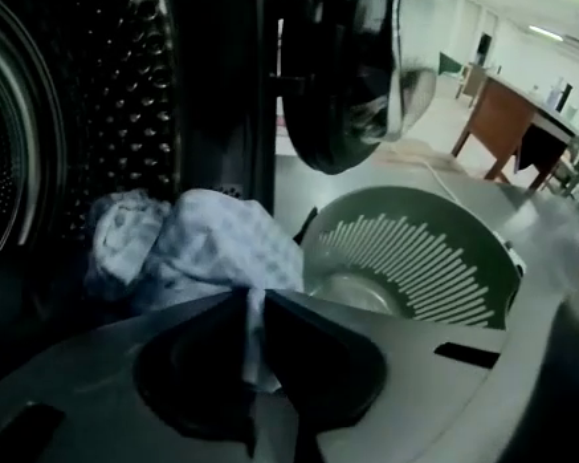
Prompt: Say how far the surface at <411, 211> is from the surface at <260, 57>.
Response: ~31.9 centimetres

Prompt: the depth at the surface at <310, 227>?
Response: ~24.3 centimetres

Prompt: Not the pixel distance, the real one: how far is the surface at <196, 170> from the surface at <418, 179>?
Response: ~87.1 centimetres

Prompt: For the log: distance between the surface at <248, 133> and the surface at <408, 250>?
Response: ~37.3 centimetres

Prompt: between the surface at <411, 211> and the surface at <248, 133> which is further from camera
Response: the surface at <411, 211>

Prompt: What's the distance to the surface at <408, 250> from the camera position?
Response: ~38.5 centimetres

